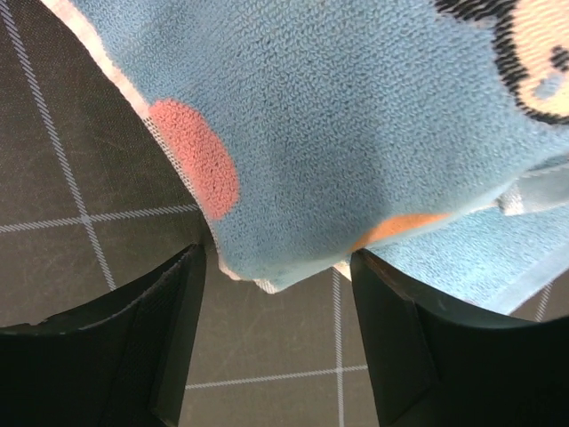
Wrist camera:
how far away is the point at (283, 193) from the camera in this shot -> Around 13.0 cm.
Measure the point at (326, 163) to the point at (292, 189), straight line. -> About 1.6 cm, straight-line.
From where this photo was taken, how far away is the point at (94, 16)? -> Its depth is about 11.2 cm.
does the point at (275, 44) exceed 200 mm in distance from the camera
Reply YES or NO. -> NO
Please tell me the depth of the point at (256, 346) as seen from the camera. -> Roughly 18.3 cm from the viewpoint.
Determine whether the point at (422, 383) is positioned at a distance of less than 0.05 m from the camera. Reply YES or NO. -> NO
